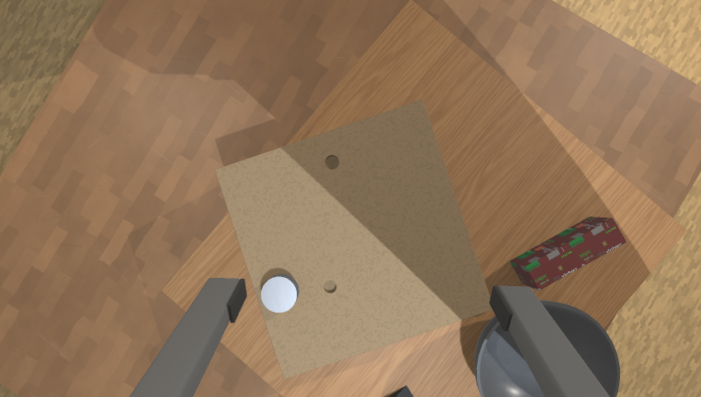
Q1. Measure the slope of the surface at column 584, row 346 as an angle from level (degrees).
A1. 60

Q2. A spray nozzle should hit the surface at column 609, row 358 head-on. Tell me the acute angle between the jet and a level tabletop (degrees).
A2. 10

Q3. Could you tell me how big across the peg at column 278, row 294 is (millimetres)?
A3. 34

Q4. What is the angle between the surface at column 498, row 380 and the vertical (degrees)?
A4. 50

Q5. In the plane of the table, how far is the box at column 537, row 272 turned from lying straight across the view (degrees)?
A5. 29

